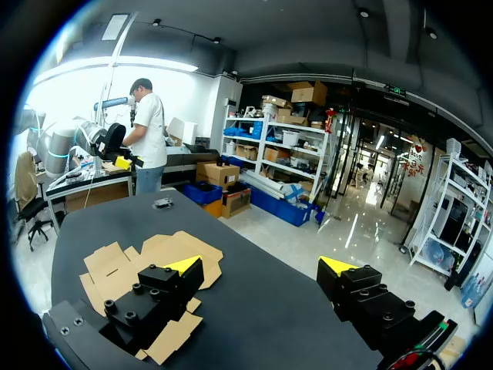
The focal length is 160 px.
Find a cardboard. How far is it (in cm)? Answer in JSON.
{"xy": [271, 154], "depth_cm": 283.1}
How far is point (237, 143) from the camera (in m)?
3.39
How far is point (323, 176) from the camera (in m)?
2.48
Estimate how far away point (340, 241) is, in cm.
202.4
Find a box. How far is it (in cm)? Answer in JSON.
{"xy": [223, 176], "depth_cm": 208.9}
